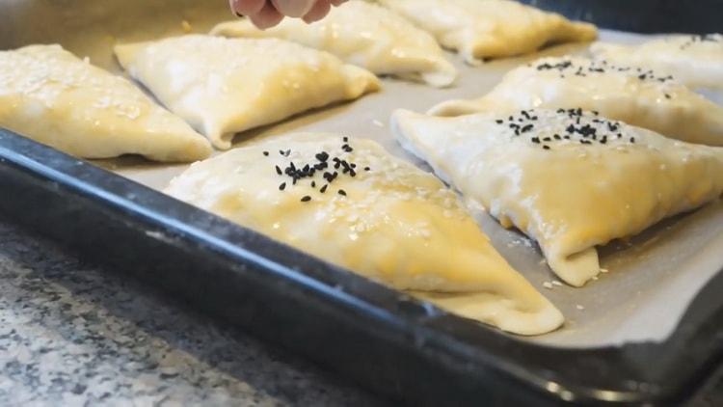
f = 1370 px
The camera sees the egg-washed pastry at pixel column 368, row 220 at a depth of 42 cm.
